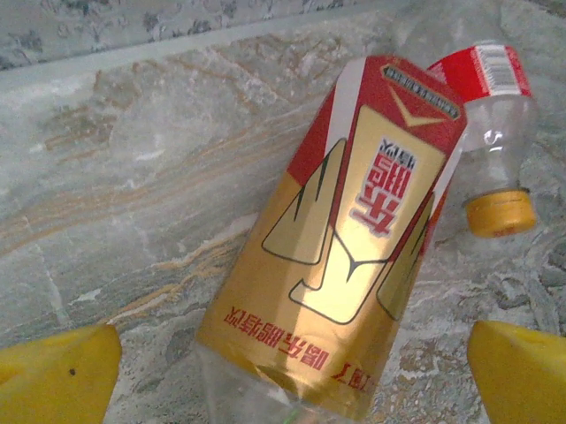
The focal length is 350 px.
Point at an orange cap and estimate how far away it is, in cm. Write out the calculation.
Location: (498, 214)
Edge pixels: (496, 191), (505, 235)
Apparent size = √((505 − 496)² + (235 − 191)²) = 45 px
Real size ≈ 2.3 cm
Distance = focal length × real size / apparent size = 350 × 2.3 / 45 = 17.9 cm
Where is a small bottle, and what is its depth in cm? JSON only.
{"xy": [455, 39], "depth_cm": 18.7}
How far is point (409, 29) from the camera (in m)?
0.242
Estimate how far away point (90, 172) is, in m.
0.161
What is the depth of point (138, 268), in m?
0.152
